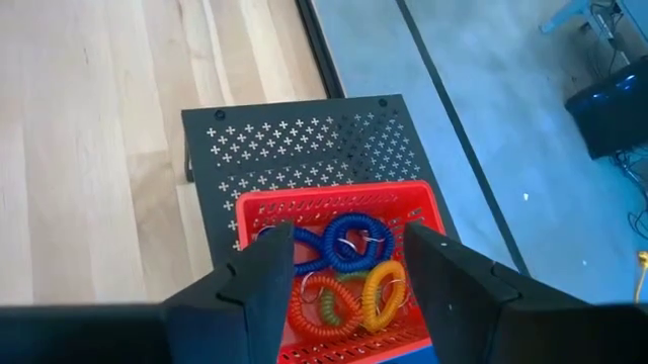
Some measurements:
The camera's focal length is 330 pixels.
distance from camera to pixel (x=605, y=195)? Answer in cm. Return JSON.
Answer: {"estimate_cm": 209.8}
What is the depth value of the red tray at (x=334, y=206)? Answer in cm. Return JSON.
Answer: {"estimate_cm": 25.2}
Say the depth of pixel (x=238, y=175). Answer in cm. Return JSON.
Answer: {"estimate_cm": 26.8}
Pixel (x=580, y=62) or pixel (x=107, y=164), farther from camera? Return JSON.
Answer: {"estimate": "pixel (x=580, y=62)"}
